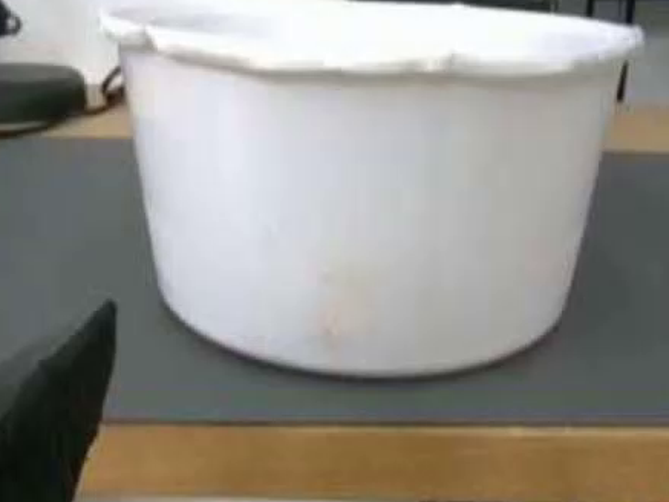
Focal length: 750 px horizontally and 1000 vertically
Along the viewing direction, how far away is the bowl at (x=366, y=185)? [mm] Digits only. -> 264
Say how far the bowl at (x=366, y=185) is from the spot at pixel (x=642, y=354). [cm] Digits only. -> 15
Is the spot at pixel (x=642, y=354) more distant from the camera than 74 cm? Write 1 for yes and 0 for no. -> 0
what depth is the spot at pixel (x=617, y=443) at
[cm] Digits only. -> 28
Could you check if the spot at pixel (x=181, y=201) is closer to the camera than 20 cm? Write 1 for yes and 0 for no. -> 0
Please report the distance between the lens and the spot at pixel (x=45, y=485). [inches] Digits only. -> 4
